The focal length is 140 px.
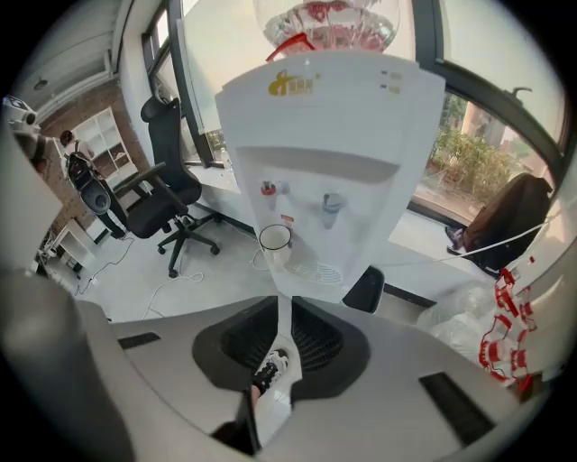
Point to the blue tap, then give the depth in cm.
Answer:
(331,205), 17.1 cm

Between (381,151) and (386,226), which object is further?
(386,226)

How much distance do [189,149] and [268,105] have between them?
2.05 m

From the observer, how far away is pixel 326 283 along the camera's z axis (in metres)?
0.34

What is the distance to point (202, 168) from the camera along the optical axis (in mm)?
1340

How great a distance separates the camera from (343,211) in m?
0.20

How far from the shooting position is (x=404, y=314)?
55.2 cm

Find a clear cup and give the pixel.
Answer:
(276, 241)

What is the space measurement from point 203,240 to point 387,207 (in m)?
1.12

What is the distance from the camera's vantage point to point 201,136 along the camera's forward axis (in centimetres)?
111.6

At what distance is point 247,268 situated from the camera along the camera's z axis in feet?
2.88

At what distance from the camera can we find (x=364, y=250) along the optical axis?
0.22 meters

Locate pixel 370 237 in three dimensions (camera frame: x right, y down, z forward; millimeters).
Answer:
(130, 14, 196)

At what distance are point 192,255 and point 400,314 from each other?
1492 mm

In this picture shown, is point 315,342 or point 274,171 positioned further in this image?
point 274,171

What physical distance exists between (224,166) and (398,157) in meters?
1.22

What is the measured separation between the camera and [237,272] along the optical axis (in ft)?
2.83

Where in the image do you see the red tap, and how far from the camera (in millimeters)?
[268, 189], 212 millimeters

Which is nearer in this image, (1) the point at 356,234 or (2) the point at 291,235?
(1) the point at 356,234

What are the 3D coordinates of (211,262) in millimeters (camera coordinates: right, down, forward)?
(-570, 249, 923)

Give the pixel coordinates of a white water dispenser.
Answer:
[329, 152]
